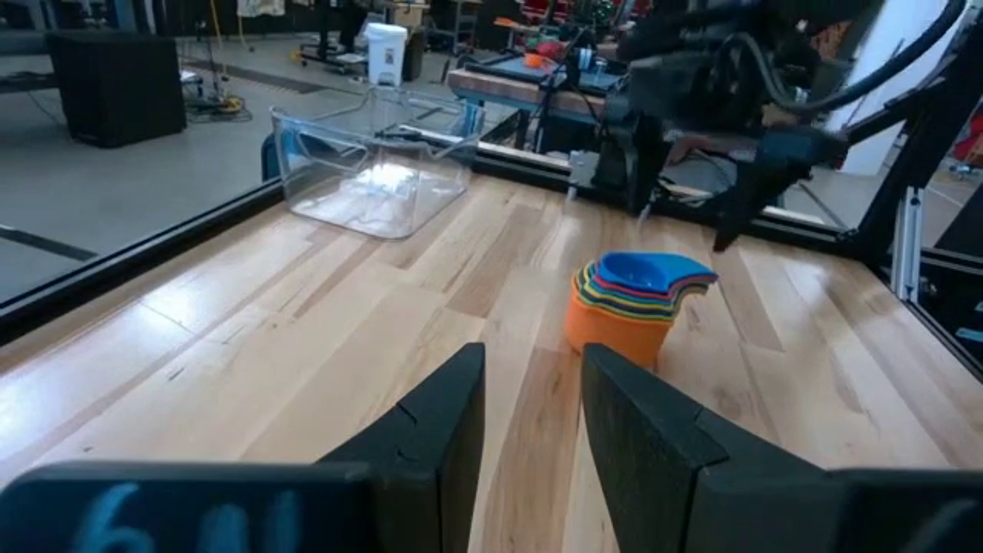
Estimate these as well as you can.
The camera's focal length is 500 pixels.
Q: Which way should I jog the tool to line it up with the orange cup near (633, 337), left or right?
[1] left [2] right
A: [2] right
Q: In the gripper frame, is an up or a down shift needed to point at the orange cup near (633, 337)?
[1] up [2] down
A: [2] down
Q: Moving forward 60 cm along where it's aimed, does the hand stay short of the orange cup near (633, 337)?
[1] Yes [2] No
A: [2] No
